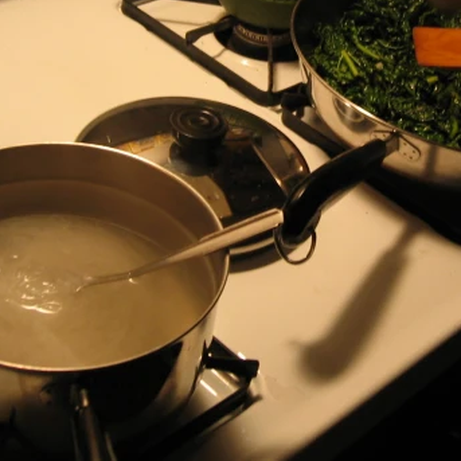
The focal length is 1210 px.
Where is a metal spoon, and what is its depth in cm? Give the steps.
Position in the image: (196, 246)
Endpoints: (75, 292), (282, 217)
Size in the image = √((282 - 75)² + (292 - 217)²) = 220 px
Physical size ≈ 13.4 cm
Depth = focal length × physical size / size in the image = 1210 × 13.4 / 220 = 73.7 cm
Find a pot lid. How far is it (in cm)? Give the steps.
Position in the image: (207, 153)
Endpoints: (105, 113), (293, 186)
Size in the image = √((293 - 105)² + (186 - 113)²) = 202 px
Physical size ≈ 15.9 cm
Depth = focal length × physical size / size in the image = 1210 × 15.9 / 202 = 95.2 cm
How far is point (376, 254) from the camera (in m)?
0.933
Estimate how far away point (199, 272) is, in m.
0.762
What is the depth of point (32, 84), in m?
1.032
